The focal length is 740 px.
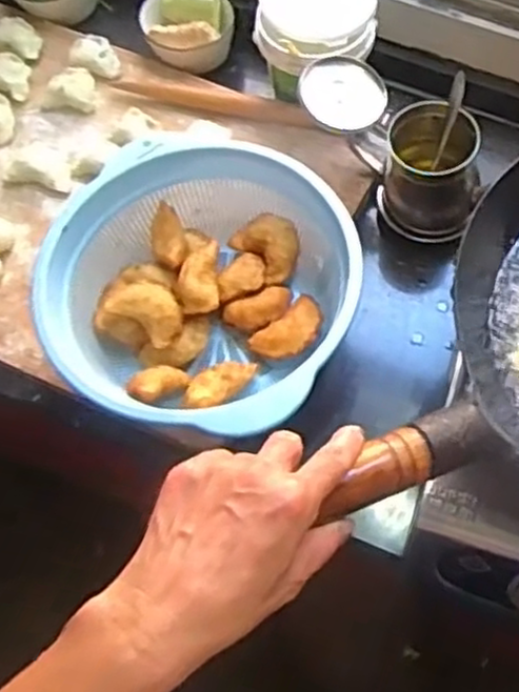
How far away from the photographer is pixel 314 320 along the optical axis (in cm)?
69.7

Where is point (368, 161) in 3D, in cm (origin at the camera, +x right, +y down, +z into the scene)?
(12.1, -20.2, 78.4)

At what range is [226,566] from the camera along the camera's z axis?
1.185ft

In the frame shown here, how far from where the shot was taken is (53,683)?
0.354 meters

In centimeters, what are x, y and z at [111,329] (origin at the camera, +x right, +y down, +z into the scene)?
(-12.9, -1.8, 71.7)

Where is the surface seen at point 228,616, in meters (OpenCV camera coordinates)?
(-0.011, 0.123, 0.361)

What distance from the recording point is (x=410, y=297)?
79.4 cm

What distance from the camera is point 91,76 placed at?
0.886 meters

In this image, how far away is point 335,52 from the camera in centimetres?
76.2

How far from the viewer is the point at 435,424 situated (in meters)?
0.451

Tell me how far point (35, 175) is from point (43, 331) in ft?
0.835

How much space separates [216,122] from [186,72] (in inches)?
4.09

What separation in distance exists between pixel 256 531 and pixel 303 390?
0.245m

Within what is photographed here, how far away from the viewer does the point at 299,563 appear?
39.0cm

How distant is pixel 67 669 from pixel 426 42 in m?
0.698

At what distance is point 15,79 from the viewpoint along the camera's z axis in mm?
914
